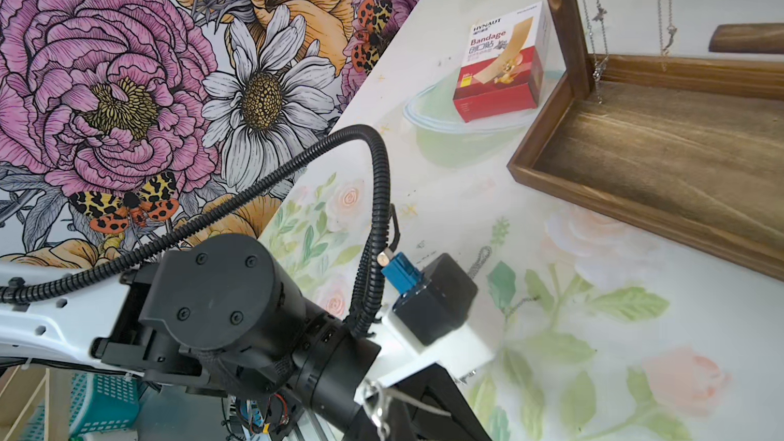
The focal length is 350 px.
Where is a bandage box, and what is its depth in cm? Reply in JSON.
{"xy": [498, 83], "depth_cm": 44.4}
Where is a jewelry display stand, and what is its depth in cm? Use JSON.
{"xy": [737, 156], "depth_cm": 29.9}
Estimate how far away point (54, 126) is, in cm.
53.6
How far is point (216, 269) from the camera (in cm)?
19.0
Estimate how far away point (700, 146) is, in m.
0.32
